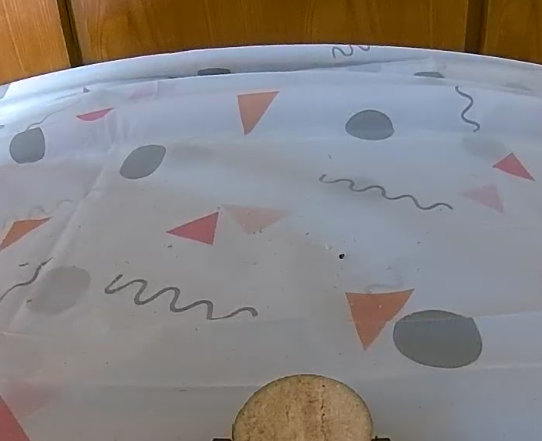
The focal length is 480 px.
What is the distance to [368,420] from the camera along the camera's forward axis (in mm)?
101

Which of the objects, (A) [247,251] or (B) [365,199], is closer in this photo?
(A) [247,251]

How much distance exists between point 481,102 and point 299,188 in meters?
0.140

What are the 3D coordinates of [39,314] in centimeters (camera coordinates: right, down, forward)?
(-9.4, 3.3, 17.3)

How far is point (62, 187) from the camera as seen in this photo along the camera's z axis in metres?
0.265

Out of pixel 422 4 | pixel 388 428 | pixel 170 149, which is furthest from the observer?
pixel 422 4

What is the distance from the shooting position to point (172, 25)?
1.374ft

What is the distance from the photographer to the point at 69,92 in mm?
419

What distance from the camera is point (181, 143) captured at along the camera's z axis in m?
0.292

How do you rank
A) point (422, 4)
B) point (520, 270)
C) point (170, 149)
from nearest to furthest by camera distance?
1. point (520, 270)
2. point (170, 149)
3. point (422, 4)

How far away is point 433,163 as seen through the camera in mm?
255

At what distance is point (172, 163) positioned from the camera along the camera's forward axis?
0.901 feet

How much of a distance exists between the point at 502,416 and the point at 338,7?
14.96 inches

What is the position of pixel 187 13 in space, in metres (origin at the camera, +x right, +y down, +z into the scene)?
(-0.078, -0.198, 0.413)

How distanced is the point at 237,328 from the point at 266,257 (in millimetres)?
42

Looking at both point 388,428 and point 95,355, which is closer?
point 388,428

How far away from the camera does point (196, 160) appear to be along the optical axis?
0.273m

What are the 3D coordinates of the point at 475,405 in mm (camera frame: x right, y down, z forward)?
(61, 53, 123)

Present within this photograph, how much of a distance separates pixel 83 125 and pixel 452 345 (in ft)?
0.865

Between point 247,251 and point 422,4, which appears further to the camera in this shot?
point 422,4

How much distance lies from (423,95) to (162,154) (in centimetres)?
16.5

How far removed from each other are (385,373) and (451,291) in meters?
0.049

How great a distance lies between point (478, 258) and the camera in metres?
0.184
